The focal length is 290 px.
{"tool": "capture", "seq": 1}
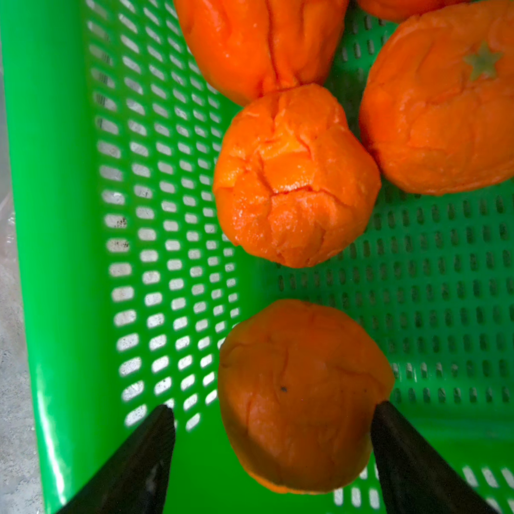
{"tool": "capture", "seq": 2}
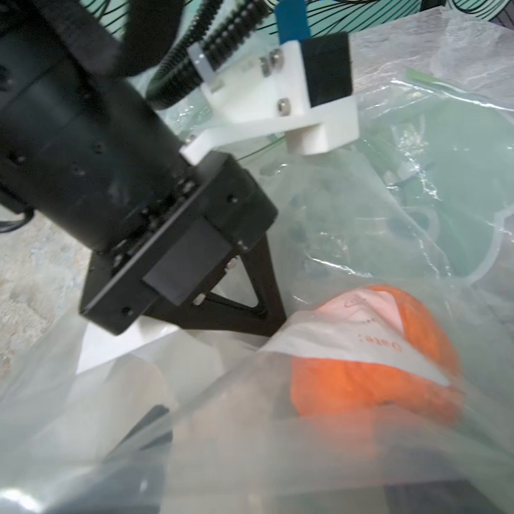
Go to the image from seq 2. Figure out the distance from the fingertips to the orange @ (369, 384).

0.046 metres

